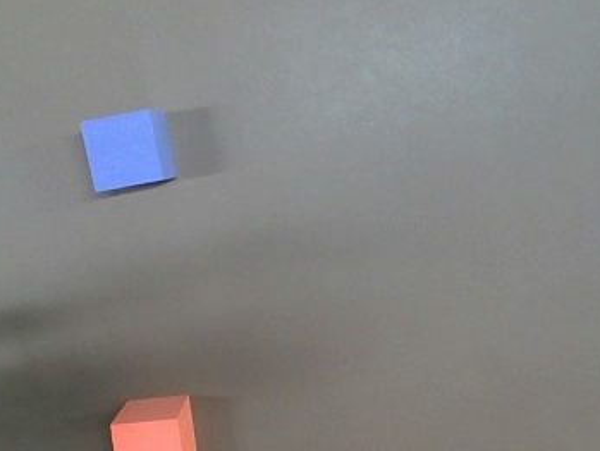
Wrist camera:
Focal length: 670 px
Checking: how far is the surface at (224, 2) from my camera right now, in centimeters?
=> About 59.6cm.
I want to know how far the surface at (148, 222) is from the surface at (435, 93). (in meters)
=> About 0.289m.
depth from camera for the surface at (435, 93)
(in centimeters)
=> About 60.5cm.
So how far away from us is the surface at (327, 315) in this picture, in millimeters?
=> About 635mm.
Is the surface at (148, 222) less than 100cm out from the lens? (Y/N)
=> Y.
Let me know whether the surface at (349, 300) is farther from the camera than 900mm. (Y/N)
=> N.
